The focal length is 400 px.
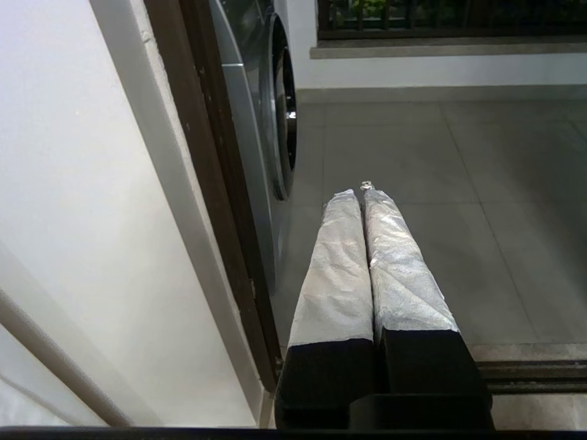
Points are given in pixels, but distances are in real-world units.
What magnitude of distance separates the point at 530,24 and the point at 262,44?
1.890 m

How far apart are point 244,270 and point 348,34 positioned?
1.975 m

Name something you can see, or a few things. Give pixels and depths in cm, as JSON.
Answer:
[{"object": "floor track", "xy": [556, 373], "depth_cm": 94.2}]

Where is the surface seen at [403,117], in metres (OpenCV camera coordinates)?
(0.573, -0.533, 2.037)

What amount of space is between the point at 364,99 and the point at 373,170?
26.73 inches

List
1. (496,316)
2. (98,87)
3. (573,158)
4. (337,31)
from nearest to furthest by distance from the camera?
(98,87) < (496,316) < (573,158) < (337,31)

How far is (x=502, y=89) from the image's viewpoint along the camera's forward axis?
2126mm

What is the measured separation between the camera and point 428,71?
2.232m

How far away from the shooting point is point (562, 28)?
81.19 inches

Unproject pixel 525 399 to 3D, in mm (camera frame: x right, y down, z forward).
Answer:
(567, 441, 917)

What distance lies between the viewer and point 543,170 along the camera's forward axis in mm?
1604

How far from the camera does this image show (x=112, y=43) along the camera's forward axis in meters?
0.398

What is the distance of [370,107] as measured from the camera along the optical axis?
2147 mm

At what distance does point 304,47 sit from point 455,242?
1.479 metres

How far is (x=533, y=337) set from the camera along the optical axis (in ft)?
3.501

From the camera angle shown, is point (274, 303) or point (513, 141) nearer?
point (274, 303)

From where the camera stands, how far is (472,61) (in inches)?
84.65
